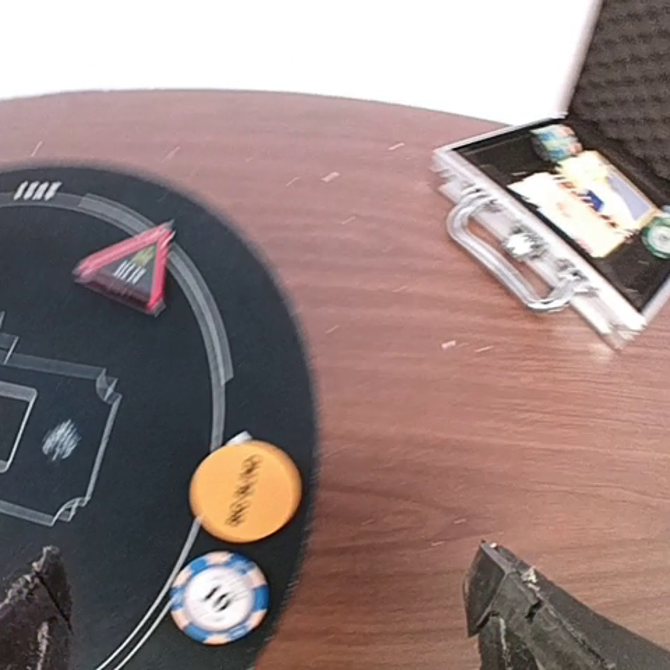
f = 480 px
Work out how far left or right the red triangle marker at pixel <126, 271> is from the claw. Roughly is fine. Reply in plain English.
It's 9 cm left.

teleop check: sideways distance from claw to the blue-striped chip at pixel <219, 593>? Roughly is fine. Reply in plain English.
2 cm left, more or less.

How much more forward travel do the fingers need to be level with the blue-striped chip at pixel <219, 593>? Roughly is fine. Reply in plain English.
6 cm forward.

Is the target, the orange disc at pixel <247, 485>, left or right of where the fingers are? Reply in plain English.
The answer is left.

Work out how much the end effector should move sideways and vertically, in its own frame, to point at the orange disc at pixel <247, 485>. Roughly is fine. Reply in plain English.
It's 1 cm left and 6 cm down.

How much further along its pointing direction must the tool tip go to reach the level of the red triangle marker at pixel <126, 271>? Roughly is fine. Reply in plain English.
22 cm ahead.

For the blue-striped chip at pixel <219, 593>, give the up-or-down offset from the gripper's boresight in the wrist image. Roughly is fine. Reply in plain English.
Nudge it 9 cm down.

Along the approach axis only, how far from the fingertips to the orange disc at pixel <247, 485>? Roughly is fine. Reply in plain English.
About 11 cm.

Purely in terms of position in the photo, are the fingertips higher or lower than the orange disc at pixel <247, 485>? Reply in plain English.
In the photo, the fingertips appear lower than the orange disc at pixel <247, 485>.

